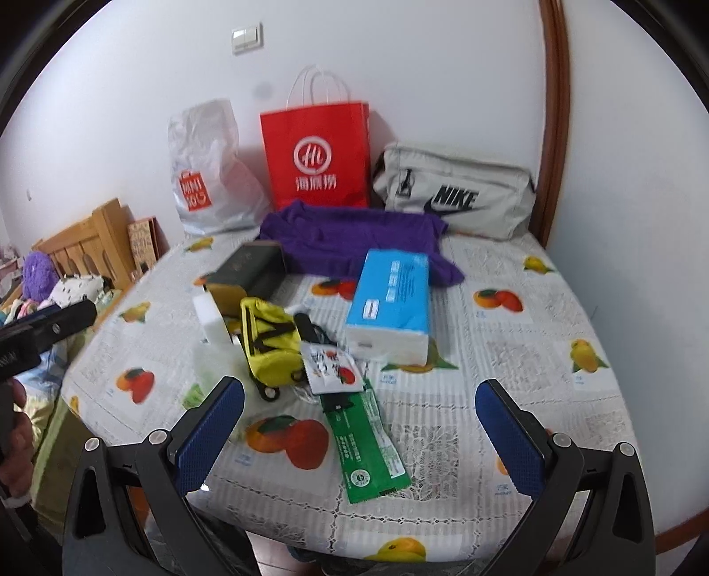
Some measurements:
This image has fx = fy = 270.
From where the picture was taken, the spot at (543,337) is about thirty-two centimetres away.
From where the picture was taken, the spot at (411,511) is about eighteen centimetres away.
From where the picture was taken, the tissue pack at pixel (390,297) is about thirty centimetres away.
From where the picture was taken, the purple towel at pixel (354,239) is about fifty-three centimetres away.
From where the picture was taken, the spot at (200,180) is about forty-eight centimetres away.
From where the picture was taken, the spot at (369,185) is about fifty-nine centimetres away.
